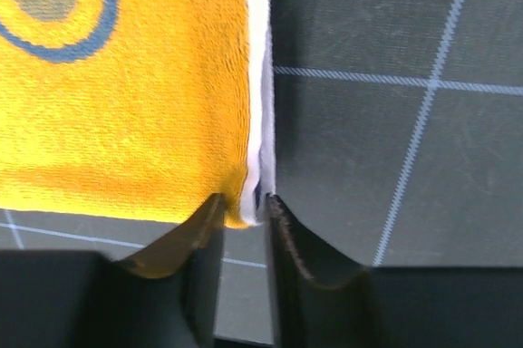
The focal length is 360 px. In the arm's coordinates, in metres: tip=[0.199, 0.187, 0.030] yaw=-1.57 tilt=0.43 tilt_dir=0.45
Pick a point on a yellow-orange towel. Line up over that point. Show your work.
Yellow-orange towel: at (116, 85)
Where the gripper would land: (243, 204)
Gap right in the picture: about -0.053 m
Gap up in the picture: about 0.046 m
Picture right, in the arm's axes = (cos(yaw), sin(yaw)) = (cos(-1.57), sin(-1.57)) = (0.001, -1.000)
Picture up, in the arm's axes = (-sin(yaw), cos(yaw)) = (1.000, 0.001)
Move = gap right * picture right + gap up * picture up = -0.053 * (0.001, -1.000) + 0.046 * (1.000, 0.001) = (0.046, 0.053) m
New position = tip + move = (0.199, 0.187) + (0.046, 0.053) = (0.245, 0.240) m
Length of the move = sqrt(0.046^2 + 0.053^2) = 0.070 m
Lined up already (within 0.02 m)? 0.070 >= 0.02, so no
